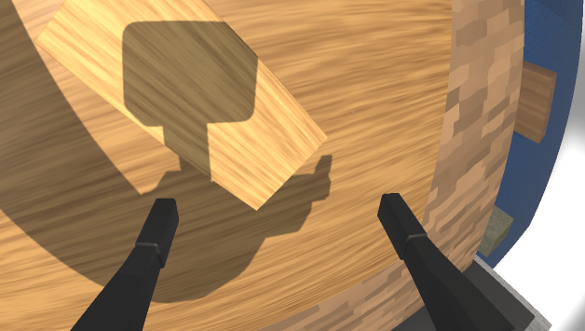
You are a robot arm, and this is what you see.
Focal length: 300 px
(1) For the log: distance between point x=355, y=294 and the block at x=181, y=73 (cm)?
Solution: Approximately 33.1 cm
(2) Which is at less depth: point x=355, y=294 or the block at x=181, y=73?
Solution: The block at x=181, y=73
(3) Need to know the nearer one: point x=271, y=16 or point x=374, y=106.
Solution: Point x=271, y=16
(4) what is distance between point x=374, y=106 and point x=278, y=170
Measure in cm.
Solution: Approximately 10.9 cm
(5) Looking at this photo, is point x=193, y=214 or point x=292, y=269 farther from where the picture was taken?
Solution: Point x=292, y=269
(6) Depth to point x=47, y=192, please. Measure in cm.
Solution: Approximately 12.4 cm
